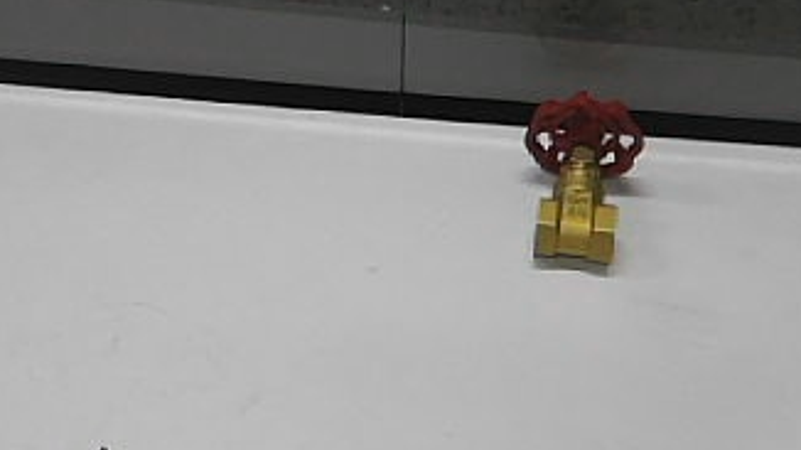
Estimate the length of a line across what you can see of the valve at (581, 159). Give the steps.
Physical size: about 7.0 cm
Endpoints: (571, 253), (589, 96)
Size in pixels = sqrt((589 - 571)^2 + (253 - 96)^2) = 158 px
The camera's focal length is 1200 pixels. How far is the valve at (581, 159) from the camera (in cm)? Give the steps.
Depth = focal length * physical size / size in pixels = 1200 * 7.0 / 158 = 53.2 cm
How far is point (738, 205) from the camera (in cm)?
55.0
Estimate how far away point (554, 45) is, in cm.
56.1
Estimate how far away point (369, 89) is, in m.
0.588
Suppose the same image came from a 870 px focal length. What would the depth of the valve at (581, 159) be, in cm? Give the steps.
Depth = focal length * physical size / size in pixels = 870 * 7.0 / 158 = 38.5 cm
